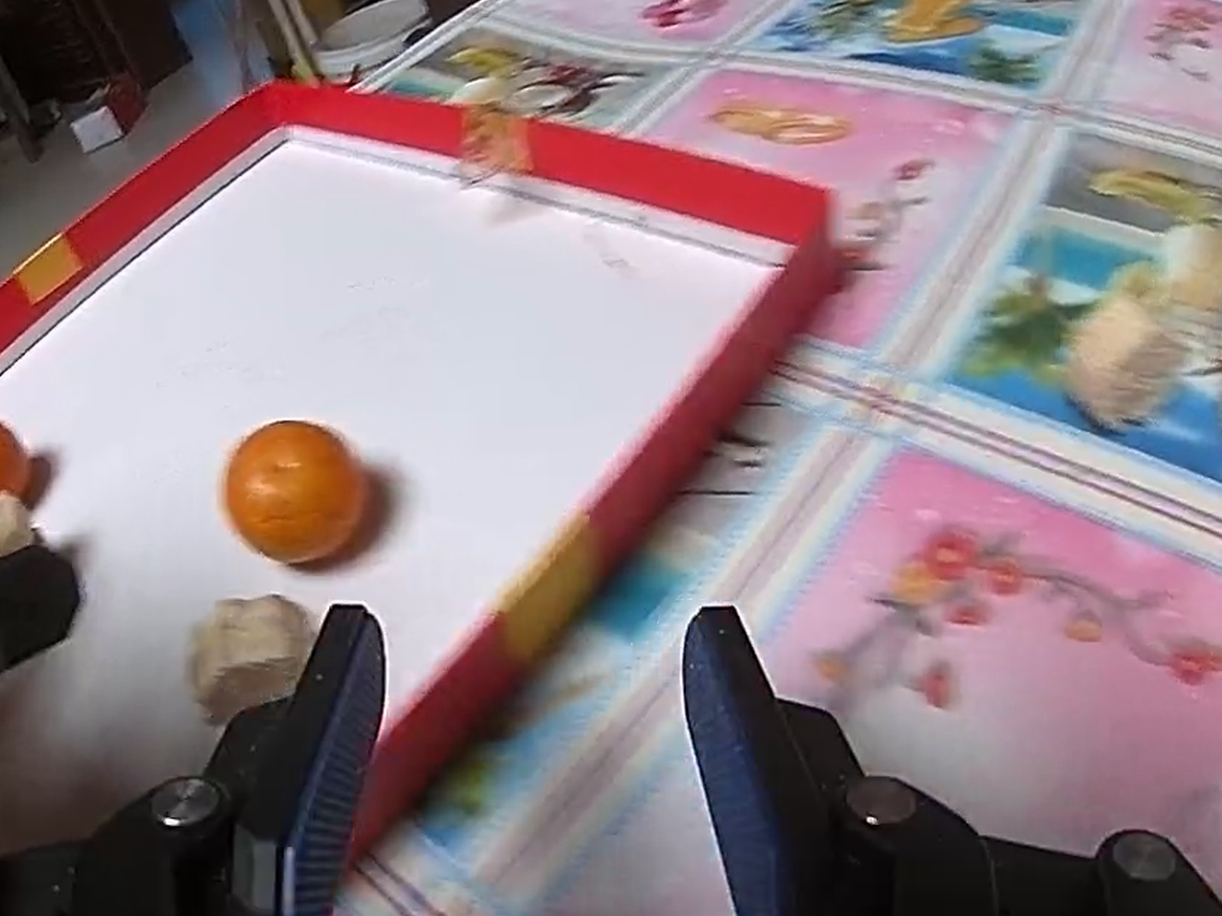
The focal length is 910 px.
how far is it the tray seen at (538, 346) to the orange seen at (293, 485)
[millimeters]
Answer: about 81 millimeters
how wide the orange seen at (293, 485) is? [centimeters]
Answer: about 3.1 centimeters
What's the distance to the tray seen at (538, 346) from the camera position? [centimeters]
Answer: about 24.1 centimeters
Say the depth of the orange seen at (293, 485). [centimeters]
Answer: about 19.0 centimeters
